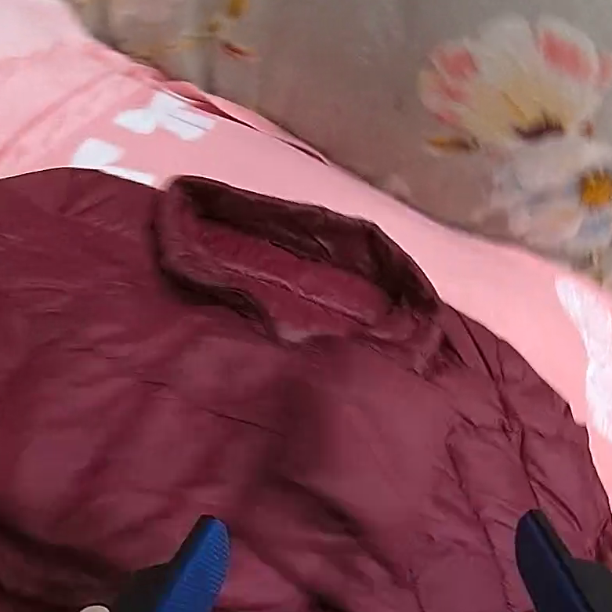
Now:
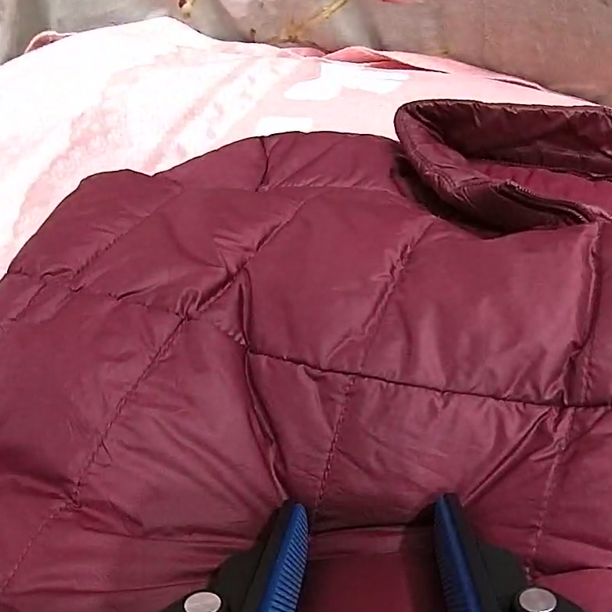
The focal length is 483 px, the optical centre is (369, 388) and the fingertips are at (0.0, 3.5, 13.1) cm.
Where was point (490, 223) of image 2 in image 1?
[194, 284]
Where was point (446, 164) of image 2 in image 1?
[176, 237]
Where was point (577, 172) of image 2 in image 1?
[290, 248]
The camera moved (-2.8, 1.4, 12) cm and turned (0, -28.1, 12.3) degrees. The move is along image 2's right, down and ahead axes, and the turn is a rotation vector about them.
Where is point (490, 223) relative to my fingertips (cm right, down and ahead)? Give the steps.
Match in image 1: (194, 284)
Lens distortion: too large to triangulate
Depth ≈ 19.3 cm
Right of the camera ≈ 5.2 cm
Down from the camera ≈ -7.0 cm
From the fingertips = (right, down, depth) - fingertips = (5.2, -7.0, 19.3) - (0.0, 3.5, 13.1) = (5.2, -10.5, 6.2) cm
Would the fingertips close on that exact spot? no
